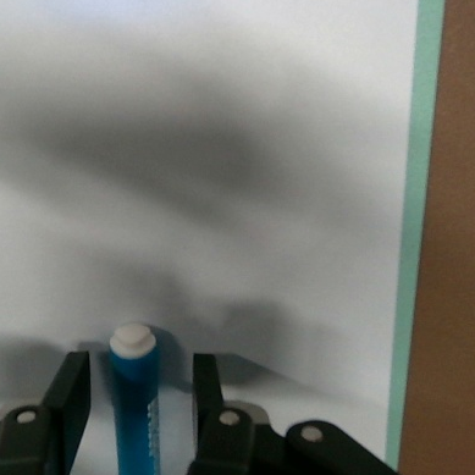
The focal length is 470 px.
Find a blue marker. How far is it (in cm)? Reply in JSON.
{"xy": [132, 343], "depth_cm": 15.1}
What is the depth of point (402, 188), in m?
0.147
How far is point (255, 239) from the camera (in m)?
0.153
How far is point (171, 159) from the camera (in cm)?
14.6
